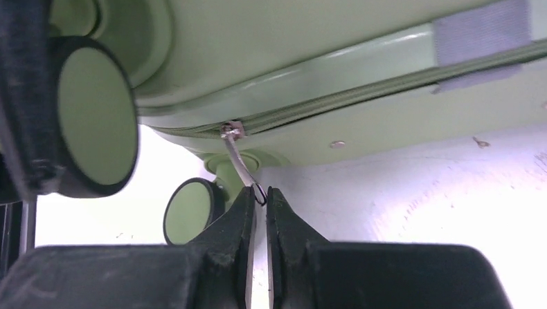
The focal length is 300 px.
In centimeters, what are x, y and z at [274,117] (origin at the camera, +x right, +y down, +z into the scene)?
(0.0, -1.8, 14.8)

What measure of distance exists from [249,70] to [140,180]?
229 millimetres

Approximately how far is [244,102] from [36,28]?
9.0 centimetres

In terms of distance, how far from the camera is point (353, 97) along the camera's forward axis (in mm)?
134

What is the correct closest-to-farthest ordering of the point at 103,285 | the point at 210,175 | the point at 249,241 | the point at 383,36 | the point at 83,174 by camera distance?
the point at 103,285 < the point at 83,174 < the point at 249,241 < the point at 383,36 < the point at 210,175

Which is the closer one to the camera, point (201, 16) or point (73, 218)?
point (201, 16)

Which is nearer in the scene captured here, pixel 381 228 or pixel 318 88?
pixel 318 88

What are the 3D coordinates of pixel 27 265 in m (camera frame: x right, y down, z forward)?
(-0.026, 0.012, 0.031)

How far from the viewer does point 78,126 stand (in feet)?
0.231

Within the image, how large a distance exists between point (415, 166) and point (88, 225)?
0.315 meters

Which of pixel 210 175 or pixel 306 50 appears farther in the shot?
pixel 210 175

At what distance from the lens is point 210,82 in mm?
131

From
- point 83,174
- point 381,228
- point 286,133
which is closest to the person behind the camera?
point 83,174

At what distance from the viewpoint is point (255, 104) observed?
0.448 ft

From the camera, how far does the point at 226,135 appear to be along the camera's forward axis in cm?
15.4

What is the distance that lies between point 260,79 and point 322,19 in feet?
0.114

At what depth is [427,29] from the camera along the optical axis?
0.111 meters

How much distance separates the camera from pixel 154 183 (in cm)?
29.9

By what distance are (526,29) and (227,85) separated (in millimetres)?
114

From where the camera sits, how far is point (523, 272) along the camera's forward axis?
0.585 ft

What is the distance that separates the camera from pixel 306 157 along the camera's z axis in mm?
231

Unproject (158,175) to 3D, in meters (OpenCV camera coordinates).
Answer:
(-0.116, 0.022, 0.302)
